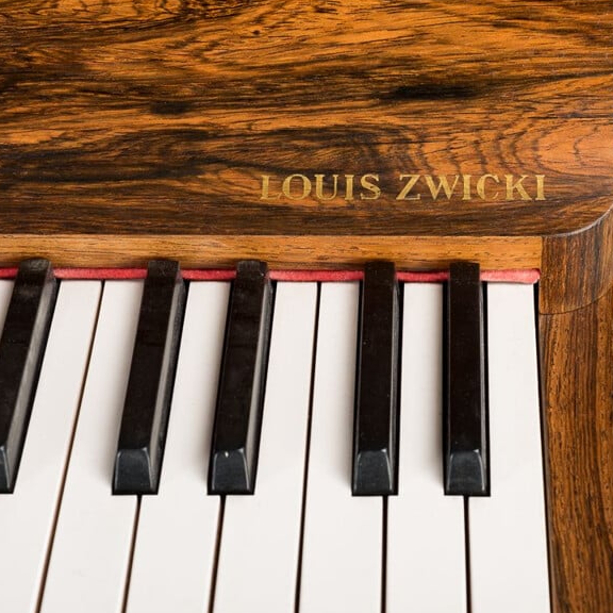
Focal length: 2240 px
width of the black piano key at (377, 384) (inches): 0.5
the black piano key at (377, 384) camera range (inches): 27.3
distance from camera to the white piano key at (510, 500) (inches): 26.5
